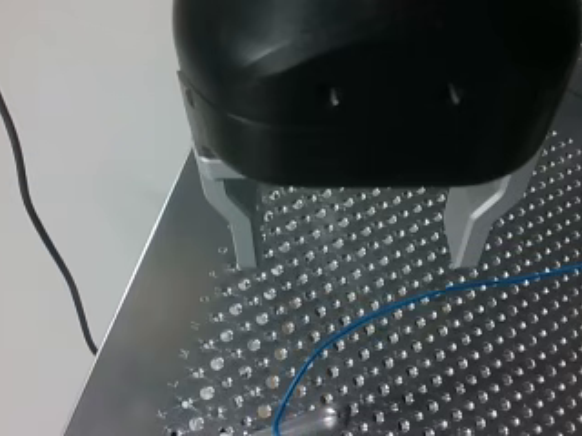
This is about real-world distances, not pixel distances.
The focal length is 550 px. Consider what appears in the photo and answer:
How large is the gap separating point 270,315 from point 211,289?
0.045m

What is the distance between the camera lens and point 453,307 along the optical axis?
44.0 centimetres

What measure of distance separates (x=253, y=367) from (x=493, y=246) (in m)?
0.239

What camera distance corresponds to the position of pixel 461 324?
0.437 metres

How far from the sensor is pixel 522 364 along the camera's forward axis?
17.21 inches

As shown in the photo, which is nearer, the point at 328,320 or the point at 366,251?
the point at 328,320

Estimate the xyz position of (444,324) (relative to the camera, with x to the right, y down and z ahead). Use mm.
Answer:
(122, 84, 432)

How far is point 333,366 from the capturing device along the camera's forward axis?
15.48 inches

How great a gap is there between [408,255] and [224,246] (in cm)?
15.1

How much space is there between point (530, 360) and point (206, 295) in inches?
10.48

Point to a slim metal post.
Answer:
[310, 424]

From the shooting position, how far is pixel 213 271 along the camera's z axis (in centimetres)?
39.8

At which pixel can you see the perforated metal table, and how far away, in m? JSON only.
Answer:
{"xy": [561, 347], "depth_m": 0.454}

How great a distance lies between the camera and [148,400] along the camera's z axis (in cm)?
35.1

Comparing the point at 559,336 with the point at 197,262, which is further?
the point at 559,336

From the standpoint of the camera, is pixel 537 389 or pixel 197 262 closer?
pixel 197 262

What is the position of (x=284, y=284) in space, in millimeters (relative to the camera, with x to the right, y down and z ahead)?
(-5, 49, 409)

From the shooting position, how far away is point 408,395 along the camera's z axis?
0.402 m

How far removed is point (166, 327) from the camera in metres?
0.372
